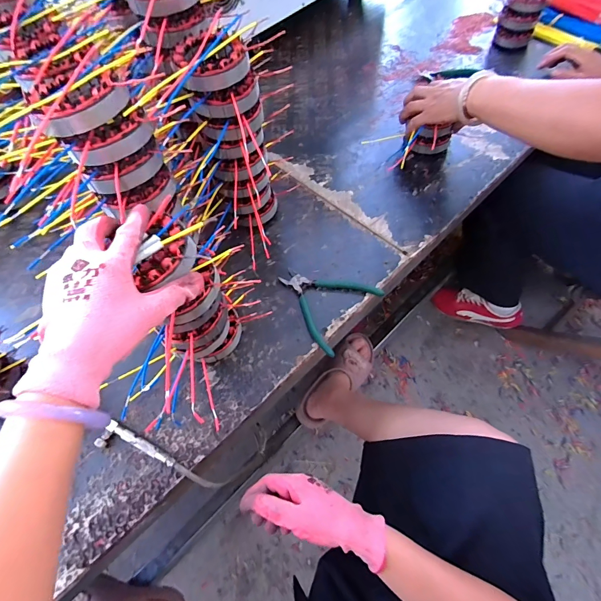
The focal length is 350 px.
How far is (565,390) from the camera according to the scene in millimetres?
957

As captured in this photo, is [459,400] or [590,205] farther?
[459,400]

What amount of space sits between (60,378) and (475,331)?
1063 millimetres

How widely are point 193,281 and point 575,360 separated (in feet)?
3.600

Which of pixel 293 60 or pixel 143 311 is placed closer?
pixel 143 311

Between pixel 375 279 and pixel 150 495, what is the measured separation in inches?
15.97

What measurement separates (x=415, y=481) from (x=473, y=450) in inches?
3.56

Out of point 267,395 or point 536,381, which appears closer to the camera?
point 267,395

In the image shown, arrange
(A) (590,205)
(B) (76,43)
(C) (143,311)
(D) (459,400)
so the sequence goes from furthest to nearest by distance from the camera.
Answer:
1. (D) (459,400)
2. (A) (590,205)
3. (B) (76,43)
4. (C) (143,311)

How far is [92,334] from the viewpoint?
0.836ft

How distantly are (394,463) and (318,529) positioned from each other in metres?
0.194

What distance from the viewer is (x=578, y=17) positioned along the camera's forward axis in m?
0.850

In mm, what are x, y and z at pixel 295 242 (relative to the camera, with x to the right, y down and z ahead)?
(-9, -96, 584)

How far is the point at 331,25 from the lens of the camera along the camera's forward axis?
0.939m

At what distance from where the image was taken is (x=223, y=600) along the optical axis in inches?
31.32

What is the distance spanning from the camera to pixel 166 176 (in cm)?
39.7

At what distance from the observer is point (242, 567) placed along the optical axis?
821mm

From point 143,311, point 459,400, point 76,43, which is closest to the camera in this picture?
point 143,311

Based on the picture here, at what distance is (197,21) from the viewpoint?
17.25 inches

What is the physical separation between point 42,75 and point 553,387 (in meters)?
1.225

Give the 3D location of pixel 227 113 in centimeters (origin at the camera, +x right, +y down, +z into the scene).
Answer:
(-8.8, -22.6, 42.5)

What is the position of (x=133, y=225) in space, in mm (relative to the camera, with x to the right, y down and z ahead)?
(-148, -66, 311)

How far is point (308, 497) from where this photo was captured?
0.389m
